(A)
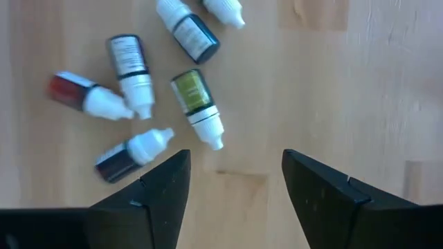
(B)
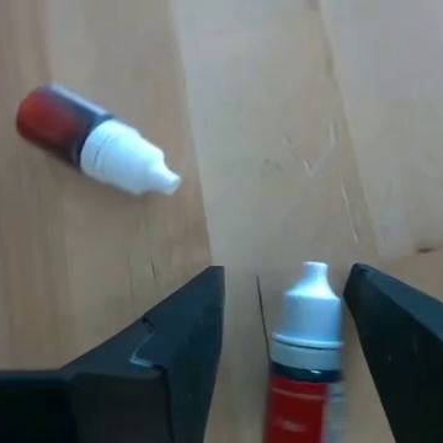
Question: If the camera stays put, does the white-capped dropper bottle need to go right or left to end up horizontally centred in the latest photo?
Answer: left

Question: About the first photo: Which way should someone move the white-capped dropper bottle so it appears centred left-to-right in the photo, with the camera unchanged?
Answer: right

